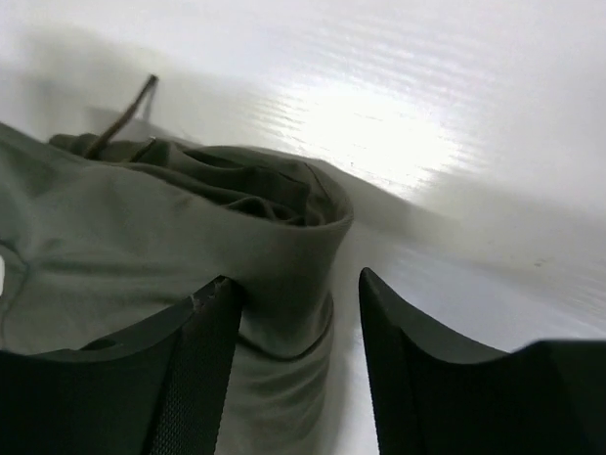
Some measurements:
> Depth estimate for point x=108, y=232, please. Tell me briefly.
It's 7.0 inches away.
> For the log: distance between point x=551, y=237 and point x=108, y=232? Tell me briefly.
Roughly 7.5 inches in a straight line.
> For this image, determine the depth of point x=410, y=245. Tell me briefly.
It's 6.9 inches away.
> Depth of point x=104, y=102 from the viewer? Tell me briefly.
10.1 inches or so.
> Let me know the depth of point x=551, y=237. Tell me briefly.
Roughly 5.8 inches from the viewpoint.
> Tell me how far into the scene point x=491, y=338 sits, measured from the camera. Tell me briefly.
Somewhere near 6.5 inches.
